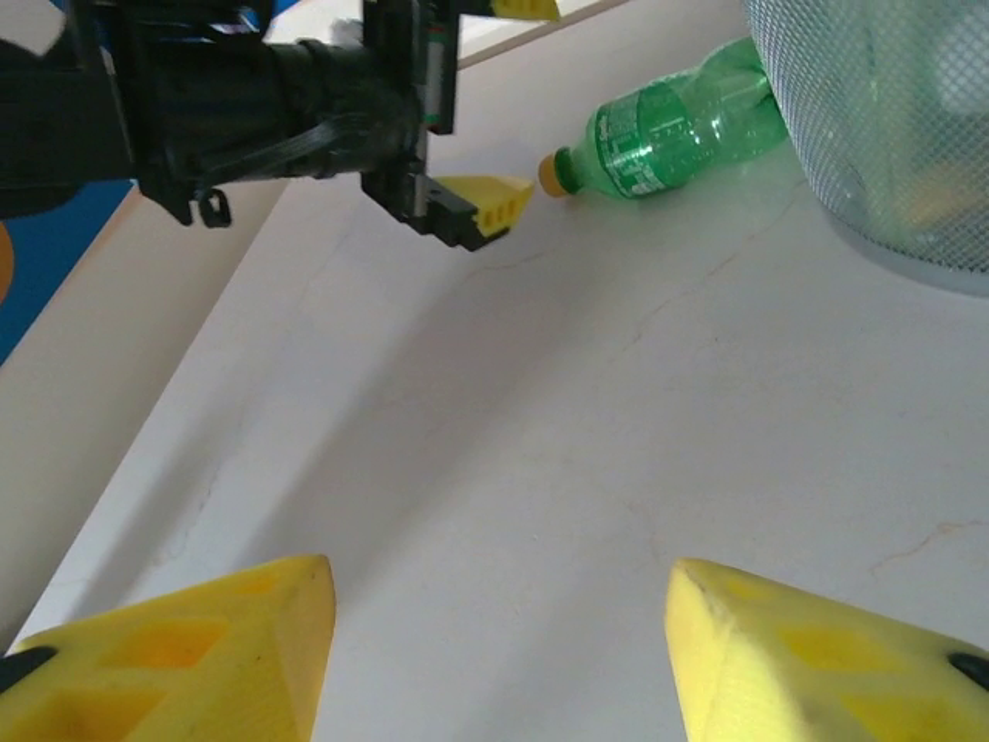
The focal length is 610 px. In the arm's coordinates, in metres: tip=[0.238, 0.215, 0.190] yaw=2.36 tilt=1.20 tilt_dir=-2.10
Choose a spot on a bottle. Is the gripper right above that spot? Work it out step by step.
Bottle: pixel (680, 132)
Spot straight below the gripper: (772, 727)
Offset right in the picture ~ 0.036 m (measured in the arm's xy plane; from this camera angle, the point appears left of the landing spot)
Offset up in the picture ~ 0.271 m
Picture right, in the arm's axes = (cos(yaw), sin(yaw)) = (cos(2.36), sin(2.36)) = (-0.710, 0.704)
Picture up, in the arm's axes = (-sin(yaw), cos(yaw)) = (-0.704, -0.710)
Move = offset right * picture right + offset up * picture up = 0.036 * (-0.710, 0.704) + 0.271 * (-0.704, -0.710) = (-0.216, -0.167) m
Goal = tip + move = (0.238, 0.215) + (-0.216, -0.167) = (0.022, 0.048) m
Length of the move = sqrt((-0.216)**2 + (-0.167)**2) = 0.273 m
Lined up (within 0.02 m)? 0.273 >= 0.02, so no
